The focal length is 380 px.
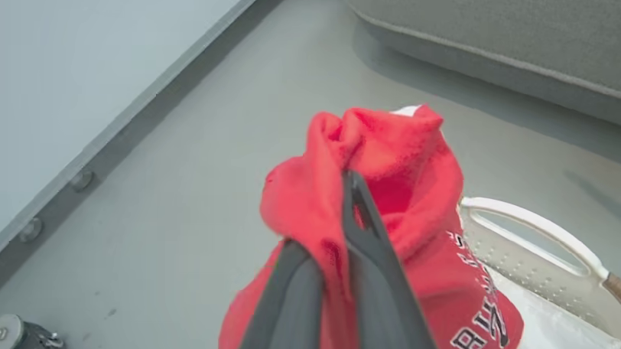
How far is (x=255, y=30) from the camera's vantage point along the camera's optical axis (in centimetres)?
71.9

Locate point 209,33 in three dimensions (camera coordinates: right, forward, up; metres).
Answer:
(-0.171, 0.630, 0.241)

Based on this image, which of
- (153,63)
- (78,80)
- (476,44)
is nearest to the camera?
(476,44)

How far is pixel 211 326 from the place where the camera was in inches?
18.30

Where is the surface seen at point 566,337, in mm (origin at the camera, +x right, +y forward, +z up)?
(217, 305, -139)

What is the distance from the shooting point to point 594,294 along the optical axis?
0.278m

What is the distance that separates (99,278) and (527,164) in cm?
60.2

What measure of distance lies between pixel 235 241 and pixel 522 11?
43.5 cm

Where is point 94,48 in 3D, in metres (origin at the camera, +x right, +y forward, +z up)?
(-0.289, 0.497, 0.168)

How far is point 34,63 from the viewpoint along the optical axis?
0.449 meters

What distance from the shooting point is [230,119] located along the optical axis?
62.2 centimetres

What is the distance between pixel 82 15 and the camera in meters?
0.467

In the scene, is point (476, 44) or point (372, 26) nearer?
point (476, 44)

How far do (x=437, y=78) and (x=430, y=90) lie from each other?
26mm

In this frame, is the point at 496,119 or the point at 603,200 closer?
the point at 603,200

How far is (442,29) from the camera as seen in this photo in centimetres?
43.6

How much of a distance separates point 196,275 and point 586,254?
17.10 inches

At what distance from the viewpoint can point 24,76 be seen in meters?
0.447

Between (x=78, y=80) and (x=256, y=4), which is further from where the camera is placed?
(x=256, y=4)

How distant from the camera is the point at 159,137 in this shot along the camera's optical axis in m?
0.639

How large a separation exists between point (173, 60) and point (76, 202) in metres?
0.278

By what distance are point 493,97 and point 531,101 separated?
0.169 ft

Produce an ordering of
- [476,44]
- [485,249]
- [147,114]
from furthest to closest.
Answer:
[147,114] > [476,44] > [485,249]
